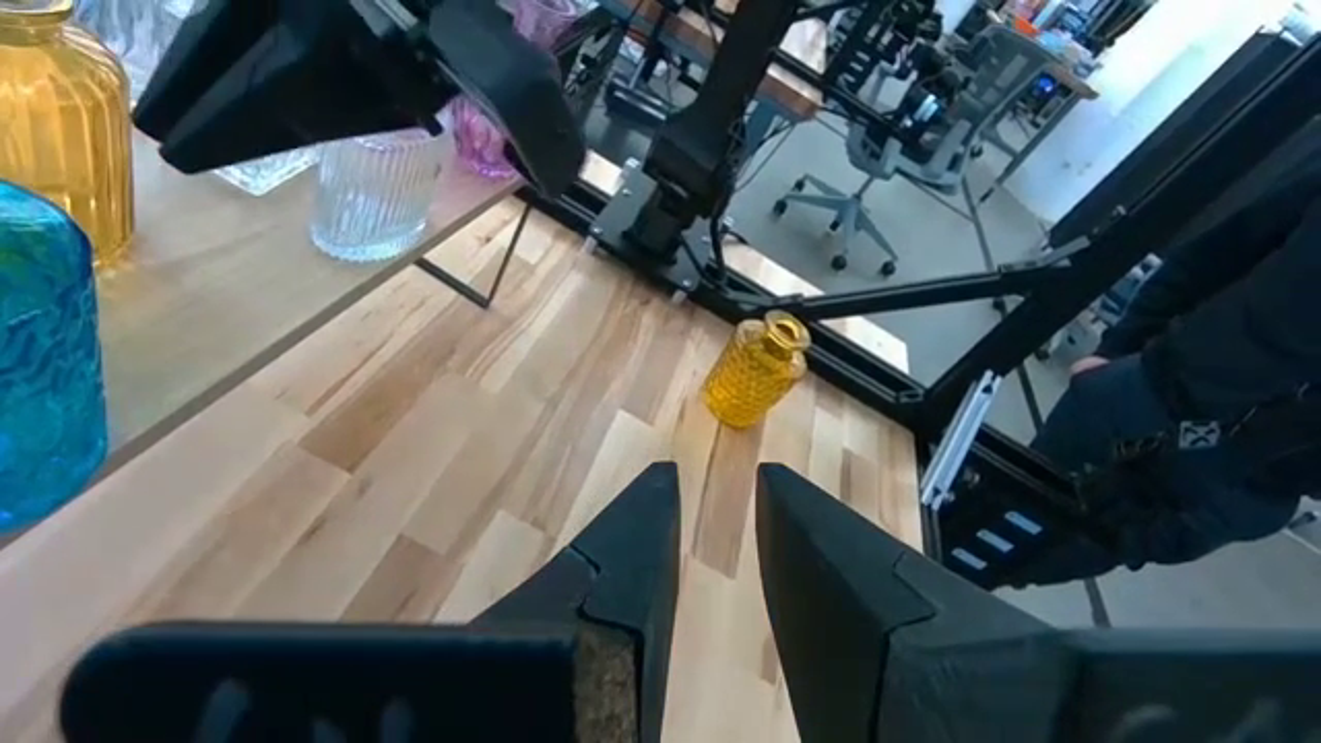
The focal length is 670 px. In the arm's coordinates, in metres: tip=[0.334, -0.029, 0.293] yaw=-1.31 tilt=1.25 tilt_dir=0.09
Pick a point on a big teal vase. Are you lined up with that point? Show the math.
Big teal vase: pixel (52, 391)
Going straight down, the gripper lands: below the image
Offset right in the image ≈ -0.141 m
Offset up in the image ≈ 0.060 m
Image right, in the arm's axes = (cos(yaw), sin(yaw)) = (cos(-1.31), sin(-1.31)) = (0.258, -0.966)
Image up, in the arm's axes = (-sin(yaw), cos(yaw)) = (0.966, 0.258)
Move = offset right × image right + offset up × image up = -0.141 × (0.258, -0.966) + 0.060 × (0.966, 0.258) = (0.022, 0.152) m
Goal = tip + move = (0.334, -0.029) + (0.022, 0.152) = (0.356, 0.123) m
Length of the move = √(0.022² + 0.152²) = 0.154 m
Lined up (within 0.02 m)? 0.154 ≥ 0.02, so no
